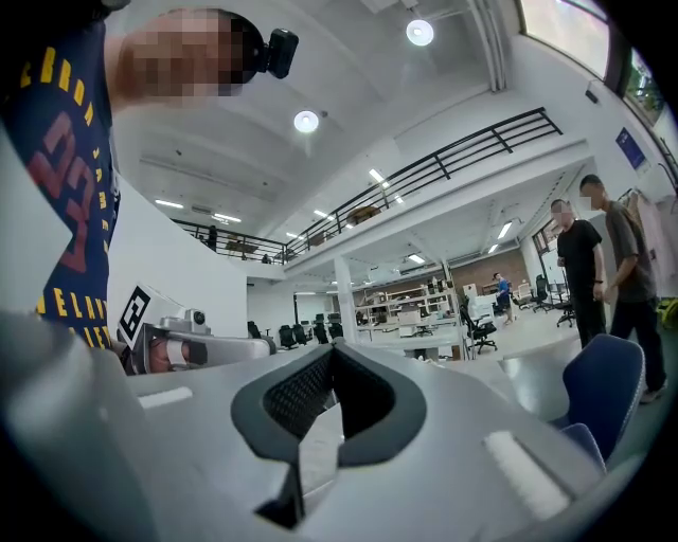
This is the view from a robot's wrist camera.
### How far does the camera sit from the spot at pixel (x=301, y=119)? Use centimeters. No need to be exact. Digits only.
270

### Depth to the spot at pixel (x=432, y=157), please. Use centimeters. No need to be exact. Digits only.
257

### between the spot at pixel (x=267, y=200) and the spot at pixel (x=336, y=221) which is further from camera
spot at pixel (x=267, y=200)

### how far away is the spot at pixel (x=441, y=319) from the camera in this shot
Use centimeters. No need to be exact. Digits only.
234

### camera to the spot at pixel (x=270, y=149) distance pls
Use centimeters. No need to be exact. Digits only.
449

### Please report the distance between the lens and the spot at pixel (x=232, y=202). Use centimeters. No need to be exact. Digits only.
611

